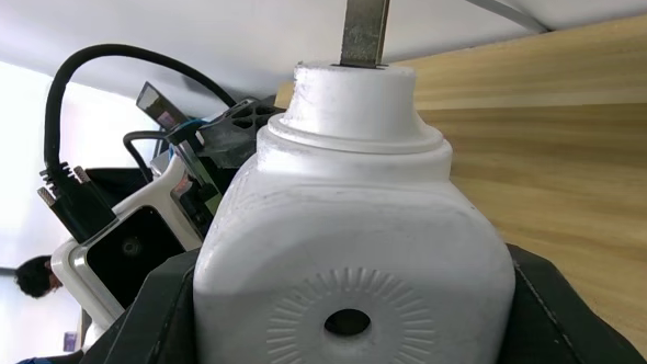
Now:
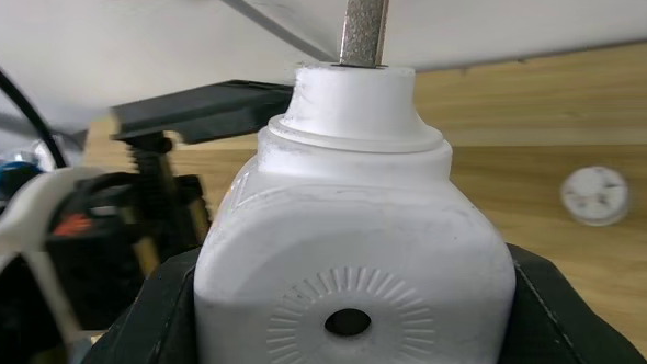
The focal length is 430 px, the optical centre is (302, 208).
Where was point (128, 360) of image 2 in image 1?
on the gripper
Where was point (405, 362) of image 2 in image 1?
moved
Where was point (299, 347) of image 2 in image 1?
moved
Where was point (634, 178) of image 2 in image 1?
out of view
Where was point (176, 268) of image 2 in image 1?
on the gripper
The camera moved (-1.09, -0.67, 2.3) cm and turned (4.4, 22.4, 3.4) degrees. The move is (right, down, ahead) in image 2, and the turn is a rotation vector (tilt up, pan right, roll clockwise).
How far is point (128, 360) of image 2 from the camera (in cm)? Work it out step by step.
Same point in image 1: it moves with the camera, so can't triangulate
Depth ≈ 6.1 cm
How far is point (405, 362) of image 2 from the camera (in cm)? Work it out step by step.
Same point in image 1: it moved, so can't triangulate
Depth ≈ 7.8 cm
